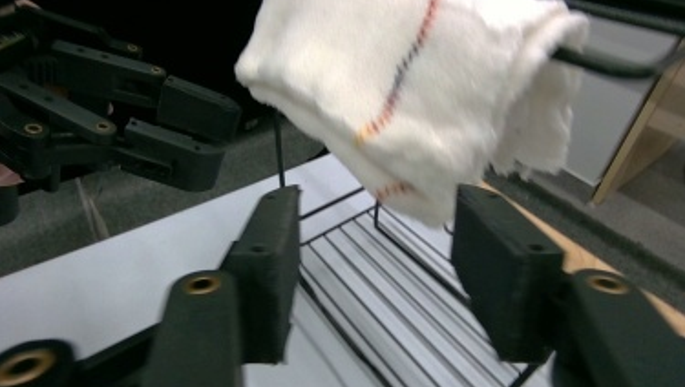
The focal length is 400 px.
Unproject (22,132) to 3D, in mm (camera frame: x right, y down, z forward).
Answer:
(-109, -21, 135)

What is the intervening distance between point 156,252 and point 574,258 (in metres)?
0.431

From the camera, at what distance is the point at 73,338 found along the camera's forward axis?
12.67 inches

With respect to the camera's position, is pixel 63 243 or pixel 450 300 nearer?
pixel 450 300

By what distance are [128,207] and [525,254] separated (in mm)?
1506

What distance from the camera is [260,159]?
63.03 inches

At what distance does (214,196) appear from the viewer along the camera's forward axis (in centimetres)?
143.4

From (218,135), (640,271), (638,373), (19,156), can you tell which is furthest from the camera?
(640,271)

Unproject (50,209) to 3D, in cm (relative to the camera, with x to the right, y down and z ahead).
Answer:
(-99.3, 5.2, 134.0)

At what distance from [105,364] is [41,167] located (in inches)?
4.60

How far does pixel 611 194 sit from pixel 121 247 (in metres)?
1.548

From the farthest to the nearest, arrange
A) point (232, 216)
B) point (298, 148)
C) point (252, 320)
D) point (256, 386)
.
point (298, 148) > point (232, 216) > point (256, 386) > point (252, 320)

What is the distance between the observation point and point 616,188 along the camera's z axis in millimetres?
1409

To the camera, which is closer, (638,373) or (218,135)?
(638,373)

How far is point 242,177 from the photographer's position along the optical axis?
151.6cm

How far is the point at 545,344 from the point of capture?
7.2 cm

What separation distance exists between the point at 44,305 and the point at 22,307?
1.8 centimetres

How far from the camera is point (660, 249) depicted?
121.6cm

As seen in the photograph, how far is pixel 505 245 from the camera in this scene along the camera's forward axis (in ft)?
0.233

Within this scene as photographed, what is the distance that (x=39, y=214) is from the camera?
1.321 metres

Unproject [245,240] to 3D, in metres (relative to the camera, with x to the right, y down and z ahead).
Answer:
(-0.019, 0.009, 0.078)

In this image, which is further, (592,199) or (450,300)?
(592,199)

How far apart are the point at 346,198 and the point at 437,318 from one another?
17.4 centimetres
